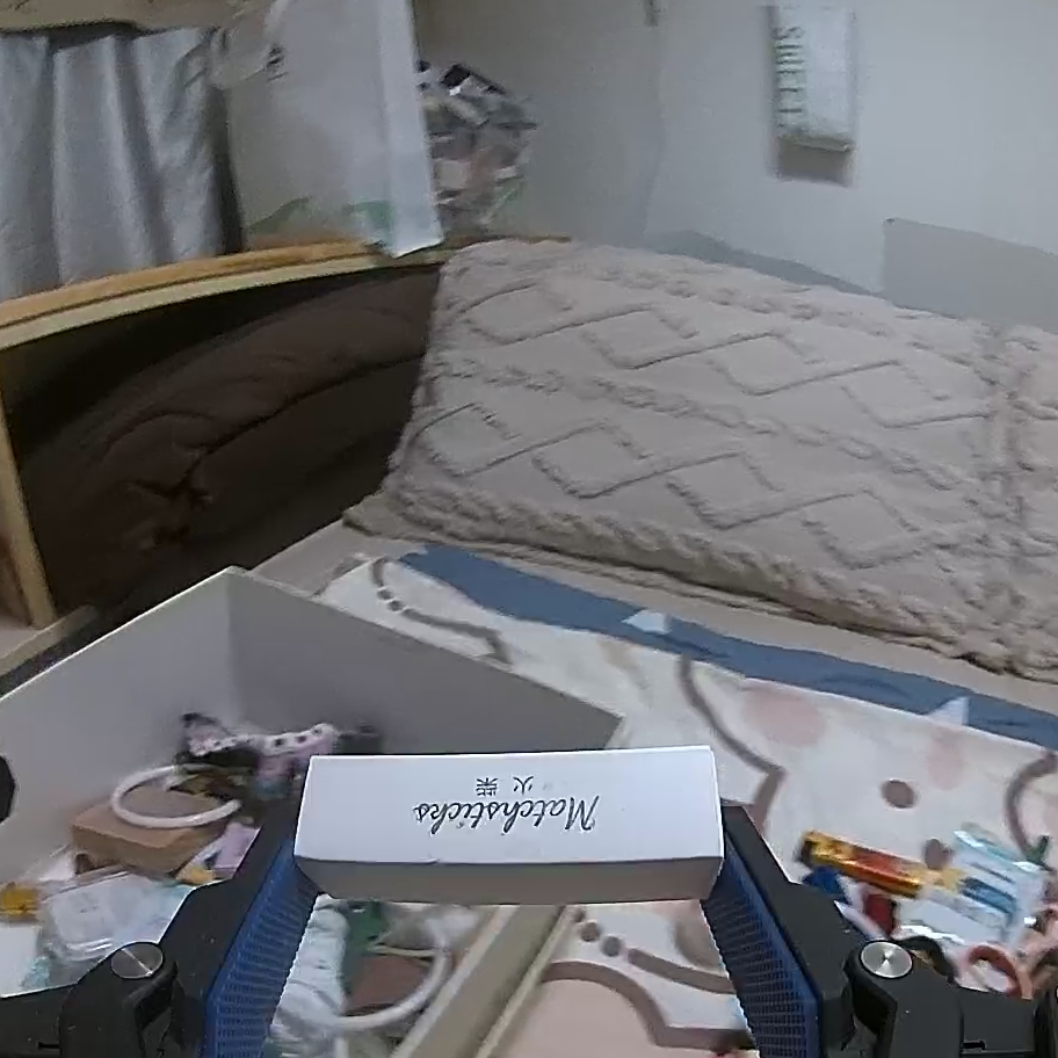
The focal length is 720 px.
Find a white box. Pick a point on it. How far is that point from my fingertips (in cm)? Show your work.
Where the fingertips would meet: pixel (516, 835), depth ≈ 12.9 cm
White box: pixel (469, 828), depth ≈ 10.2 cm
Ahead = object depth − fingertip depth = 10.2 − 12.9 = -2.7 cm
Right of the fingertips ≈ -0.7 cm
Down from the fingertips ≈ -0.9 cm
Total distance = √(ahead² + right² + down²) = √((-2.7)² + (-0.7)² + (-0.9)²) = 2.9 cm
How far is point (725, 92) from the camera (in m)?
0.89
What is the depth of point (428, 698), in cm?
37.9
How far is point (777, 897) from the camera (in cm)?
8.5
